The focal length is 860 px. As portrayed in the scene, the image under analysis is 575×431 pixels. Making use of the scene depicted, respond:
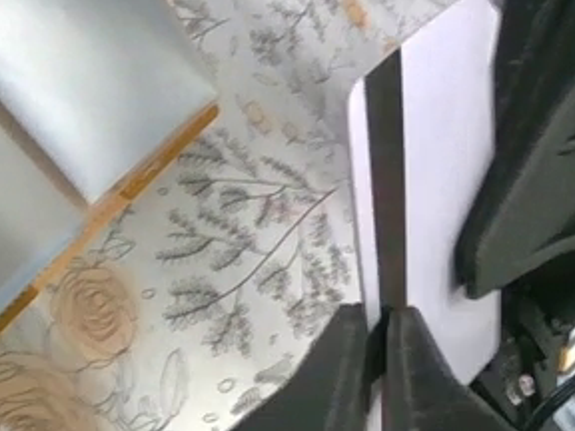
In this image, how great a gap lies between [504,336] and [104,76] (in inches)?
9.10

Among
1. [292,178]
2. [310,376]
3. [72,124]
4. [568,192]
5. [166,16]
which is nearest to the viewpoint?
[310,376]

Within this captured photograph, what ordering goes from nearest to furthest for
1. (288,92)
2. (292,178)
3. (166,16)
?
(166,16) → (292,178) → (288,92)

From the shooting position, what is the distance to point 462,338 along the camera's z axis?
172mm

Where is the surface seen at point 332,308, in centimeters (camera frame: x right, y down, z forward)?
(1.7, 3.4, 31.9)

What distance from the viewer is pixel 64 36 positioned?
0.250 meters

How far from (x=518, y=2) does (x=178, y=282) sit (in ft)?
0.446

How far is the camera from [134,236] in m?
0.263

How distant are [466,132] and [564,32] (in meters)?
0.040

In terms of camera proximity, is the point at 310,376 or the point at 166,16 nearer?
the point at 310,376

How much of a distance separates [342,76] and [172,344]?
7.22 inches

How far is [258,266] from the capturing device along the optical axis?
298mm

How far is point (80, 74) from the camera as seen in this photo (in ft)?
0.825

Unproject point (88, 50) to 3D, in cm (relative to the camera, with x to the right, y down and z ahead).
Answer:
(-5.6, -4.7, 25.3)

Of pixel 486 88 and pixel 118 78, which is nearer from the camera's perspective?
pixel 486 88

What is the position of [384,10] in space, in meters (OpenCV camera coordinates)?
(0.053, -0.111, 0.461)

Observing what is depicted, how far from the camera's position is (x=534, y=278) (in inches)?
16.07

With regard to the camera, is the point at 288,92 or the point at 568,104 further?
the point at 288,92

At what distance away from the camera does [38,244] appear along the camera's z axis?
0.720 ft

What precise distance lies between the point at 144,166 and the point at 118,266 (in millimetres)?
31

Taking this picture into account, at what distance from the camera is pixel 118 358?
0.240 metres

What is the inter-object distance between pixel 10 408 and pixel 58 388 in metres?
0.014

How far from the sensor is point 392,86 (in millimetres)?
125
